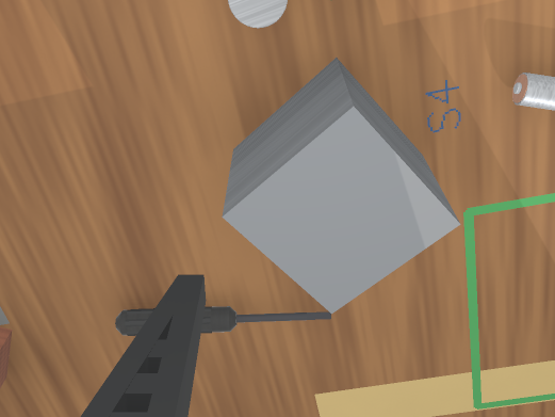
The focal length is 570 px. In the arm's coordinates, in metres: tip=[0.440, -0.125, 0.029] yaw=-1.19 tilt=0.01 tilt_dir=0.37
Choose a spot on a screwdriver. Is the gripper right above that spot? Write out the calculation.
Screwdriver: at (212, 319)
Where the gripper would land: (366, 133)
Gap right in the image ≈ -0.049 m
Gap up in the image ≈ -0.096 m
Image right, in the arm's axes = (cos(yaw), sin(yaw)) = (cos(-1.19), sin(-1.19)) = (0.372, -0.928)
Image up, in the arm's axes = (-sin(yaw), cos(yaw)) = (0.928, 0.372)
Move = gap right × image right + gap up × image up = -0.049 × (0.372, -0.928) + (-0.096) × (0.928, 0.372) = (-0.107, 0.010) m
Goal = tip + move = (0.440, -0.125) + (-0.107, 0.010) = (0.333, -0.115) m
Distance to move = √((-0.107)² + 0.010²) = 0.107 m
Lined up (within 0.02 m)? 0.107 ≥ 0.02, so no
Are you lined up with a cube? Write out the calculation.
Cube: at (335, 191)
Where the gripper would land: (366, 133)
Gap right in the image ≈ -0.008 m
Gap up in the image ≈ -0.016 m
Image right, in the arm's axes = (cos(yaw), sin(yaw)) = (cos(-1.19), sin(-1.19)) = (0.372, -0.928)
Image up, in the arm's axes = (-sin(yaw), cos(yaw)) = (0.928, 0.372)
Move = gap right × image right + gap up × image up = -0.008 × (0.372, -0.928) + (-0.016) × (0.928, 0.372) = (-0.018, 0.001) m
Goal = tip + move = (0.440, -0.125) + (-0.018, 0.001) = (0.422, -0.124) m
Distance to move = √((-0.018)² + 0.001²) = 0.018 m
Lined up (within 0.02 m)? 0.018 < 0.02, so yes
